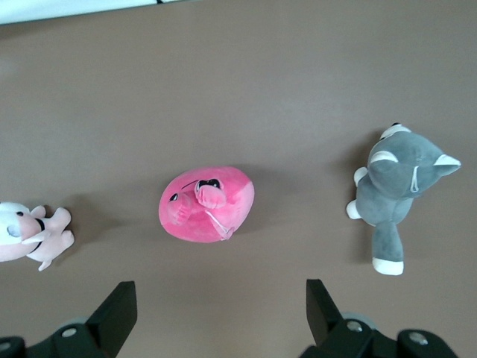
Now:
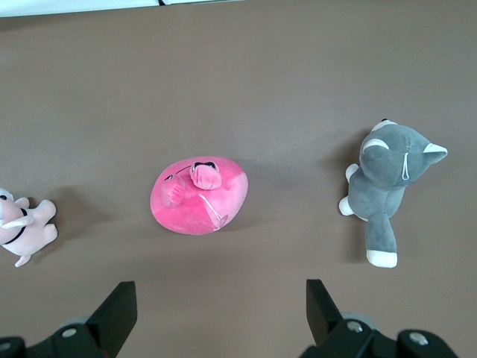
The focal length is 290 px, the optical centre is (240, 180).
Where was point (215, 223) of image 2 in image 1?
[222, 234]
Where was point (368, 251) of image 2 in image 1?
[374, 259]
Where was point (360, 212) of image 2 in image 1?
[367, 218]
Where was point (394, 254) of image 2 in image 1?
[400, 263]
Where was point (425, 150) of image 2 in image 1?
[436, 162]
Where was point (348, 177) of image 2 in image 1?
[356, 181]
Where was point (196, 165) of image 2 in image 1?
[200, 184]
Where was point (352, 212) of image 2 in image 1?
[359, 216]
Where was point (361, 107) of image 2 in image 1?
[372, 106]
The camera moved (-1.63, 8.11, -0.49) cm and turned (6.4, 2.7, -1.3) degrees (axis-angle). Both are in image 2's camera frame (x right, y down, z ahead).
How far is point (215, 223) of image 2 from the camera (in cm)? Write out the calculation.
In image 1: (222, 234)
Lens distortion: small
Without the rotation = (222, 234) rotated by (-6.4, -2.7, 1.3) degrees = (206, 268)
Disparity in y = 268 - 223 = 45 px
Pixels from centre = 268 - 180 = 88 px
Depth = (focal length × move down - pixels from centre × move ahead) / disparity = (290 × 8.11 - 88 × (-0.49)) / 45 = (2351.9 - (-43.12)) / 45 = 2395.02 / 45 = 53.2 cm
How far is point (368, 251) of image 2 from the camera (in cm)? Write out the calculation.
In image 1: (374, 259)
Lens distortion: small
Without the rotation = (374, 259) rotated by (-6.4, -2.7, 1.3) degrees = (360, 296)
Disparity in y = 296 - 251 = 45 px
Pixels from centre = 296 - 180 = 116 px
Depth = (focal length × move down - pixels from centre × move ahead) / disparity = (290 × 8.11 - 116 × (-0.49)) / 45 = (2351.9 - (-56.84)) / 45 = 2408.74 / 45 = 53.5 cm
